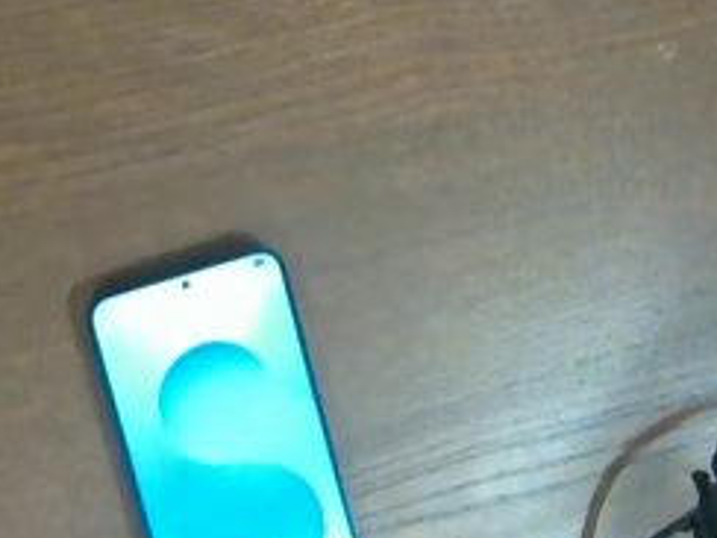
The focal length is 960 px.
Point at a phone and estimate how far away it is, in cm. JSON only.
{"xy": [218, 421], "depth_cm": 35.1}
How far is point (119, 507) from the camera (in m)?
0.350
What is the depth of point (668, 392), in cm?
41.1
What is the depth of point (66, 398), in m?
0.346
